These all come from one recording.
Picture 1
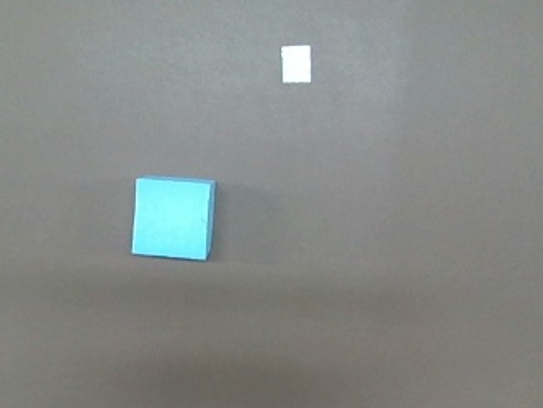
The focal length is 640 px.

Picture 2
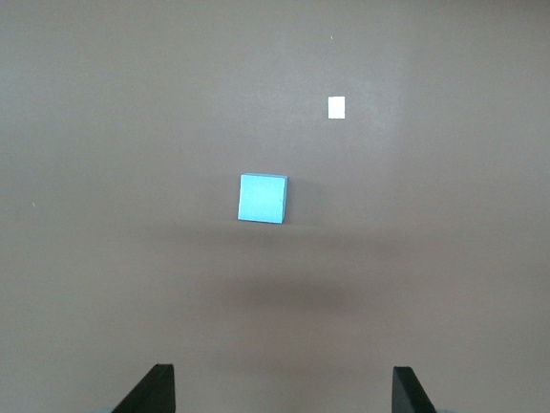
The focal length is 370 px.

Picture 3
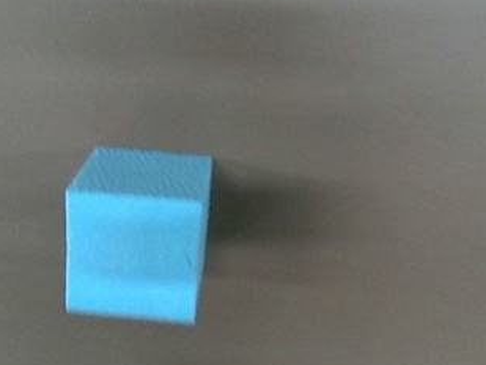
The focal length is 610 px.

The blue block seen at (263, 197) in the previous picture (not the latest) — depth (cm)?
50.5 centimeters.
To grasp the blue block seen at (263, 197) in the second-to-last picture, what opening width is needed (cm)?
6.5 centimeters.
